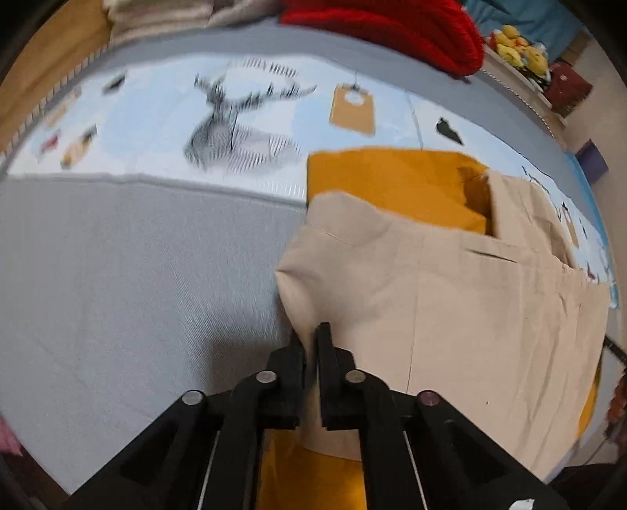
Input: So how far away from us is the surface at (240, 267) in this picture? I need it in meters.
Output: Approximately 0.170m.
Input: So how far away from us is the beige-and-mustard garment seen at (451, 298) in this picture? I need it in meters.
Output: Approximately 0.156m.
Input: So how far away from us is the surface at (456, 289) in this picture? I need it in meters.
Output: Approximately 0.159m.
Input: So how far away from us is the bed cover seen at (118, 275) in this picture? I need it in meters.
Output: Approximately 0.144m.
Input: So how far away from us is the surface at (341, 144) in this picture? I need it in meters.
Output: Approximately 0.230m.
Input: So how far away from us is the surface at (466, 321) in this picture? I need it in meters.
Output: Approximately 0.151m.
